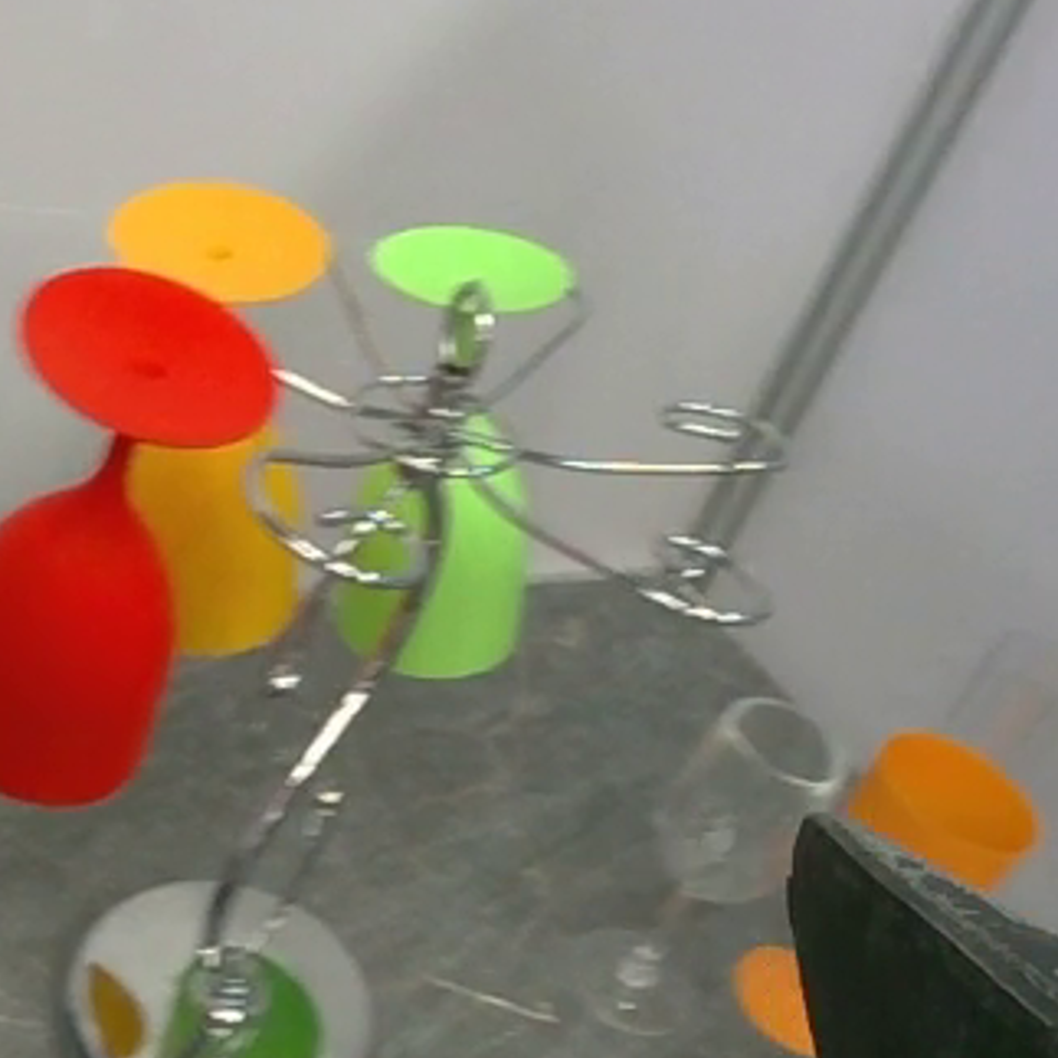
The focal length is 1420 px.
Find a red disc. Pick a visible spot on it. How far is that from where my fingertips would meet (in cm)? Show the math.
Where the fingertips would meet: pixel (380, 857), depth ~ 14.9 cm
Red disc: pixel (149, 355), depth ~ 39.8 cm
Ahead = object depth - fingertip depth = 39.8 - 14.9 = 24.9 cm
Right of the fingertips ~ -6.8 cm
Down from the fingertips ~ -11.0 cm
Distance = sqrt(ahead**2 + right**2 + down**2) = sqrt(24.9**2 + (-6.8)**2 + (-11.0)**2) = 28.1 cm
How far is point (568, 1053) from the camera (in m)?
0.698
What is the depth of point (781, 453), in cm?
100.5
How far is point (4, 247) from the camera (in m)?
0.695
